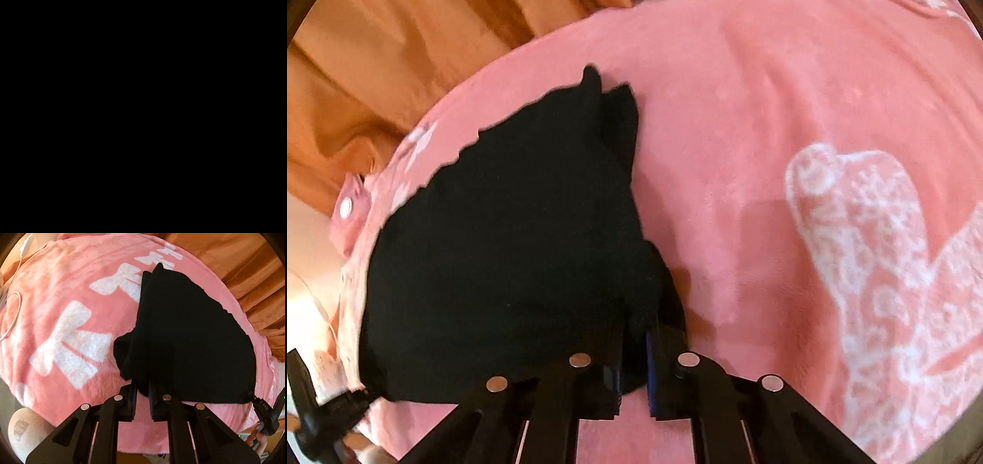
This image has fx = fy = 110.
The real-world distance between the pink fleece blanket located at (71,295) and the point at (211,295) is approximately 35.6 centimetres.
The straight-line distance between the point at (52,342) and the point at (146,408) is 14.3 centimetres.
Between the pink fleece blanket located at (71,295) and the point at (164,264), the one more in the foreground is the pink fleece blanket located at (71,295).
The image puts the point at (111,267) at a depth of 16.4 centimetres.
A straight line from the point at (62,366) to the point at (164,264) would be 31.8 centimetres long.
In this image, the depth of the point at (62,366) is roughly 10.3 centimetres.
Of the point at (146,408) and the point at (211,295), the one sitting further away is the point at (211,295).
